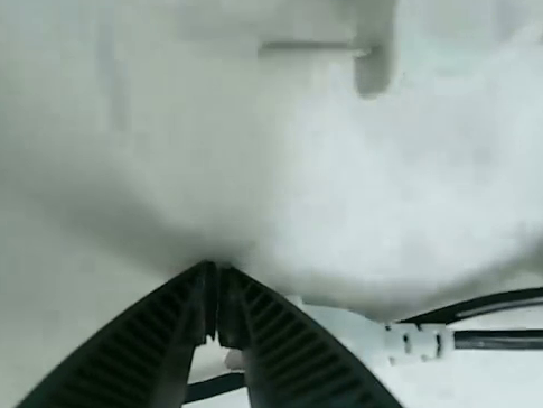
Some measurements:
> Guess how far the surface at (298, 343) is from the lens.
10.2 cm.
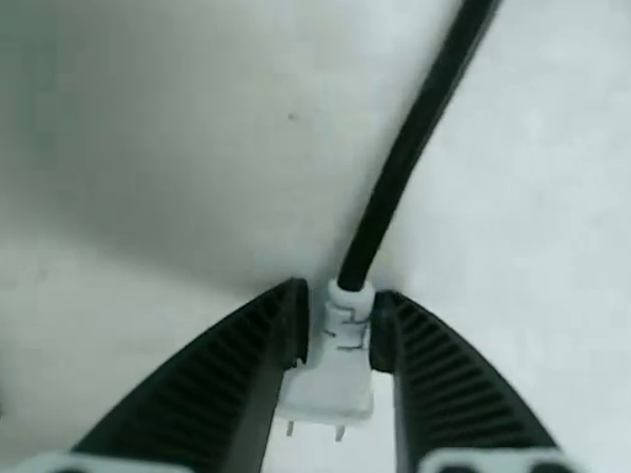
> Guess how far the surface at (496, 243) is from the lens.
13.0 cm.
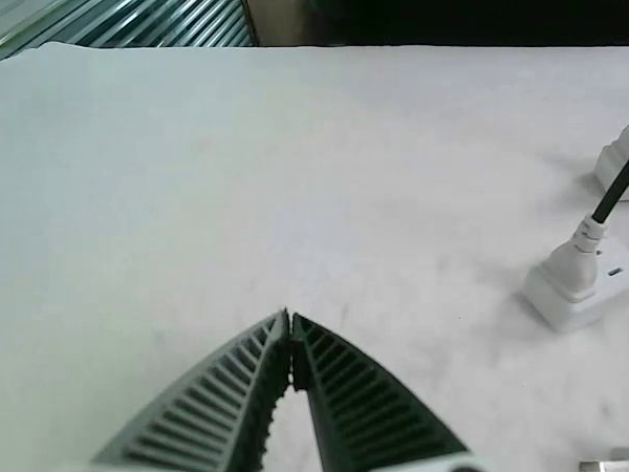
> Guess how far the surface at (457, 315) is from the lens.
20.2 cm.
